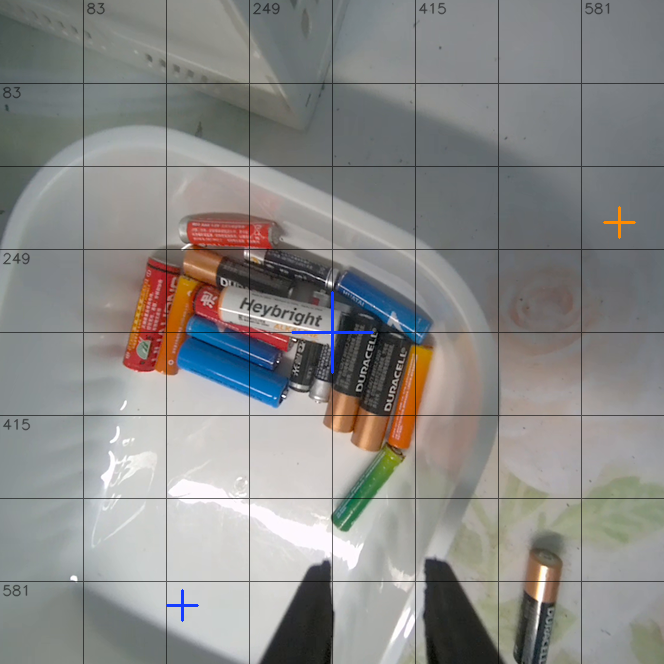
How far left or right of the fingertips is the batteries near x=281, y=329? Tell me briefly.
Roughly 0.036 m to the left.
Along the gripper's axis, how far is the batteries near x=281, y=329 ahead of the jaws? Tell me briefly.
0.087 m.
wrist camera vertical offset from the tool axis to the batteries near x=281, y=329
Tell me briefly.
0.021 m up relative to the gripper axis.
